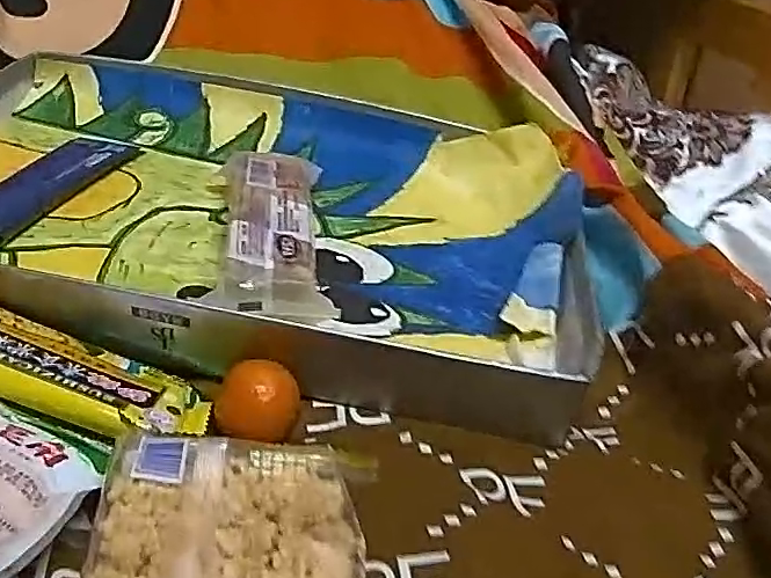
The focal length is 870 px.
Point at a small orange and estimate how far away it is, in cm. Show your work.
Position in the image: (261, 404)
Endpoints: (218, 392), (299, 407)
Size in the image = sqrt((299 - 218)**2 + (407 - 392)**2) = 82 px
Actual size ~ 3.0 cm
Distance from the camera = focal length * actual size / size in the image = 870 * 3.0 / 82 = 31.8 cm
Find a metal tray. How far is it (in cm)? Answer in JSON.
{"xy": [190, 336], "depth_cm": 33.8}
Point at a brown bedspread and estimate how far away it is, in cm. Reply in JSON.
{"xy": [712, 504], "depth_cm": 30.1}
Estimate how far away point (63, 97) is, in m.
0.54
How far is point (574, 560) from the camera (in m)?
0.27
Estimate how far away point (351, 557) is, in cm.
24.8
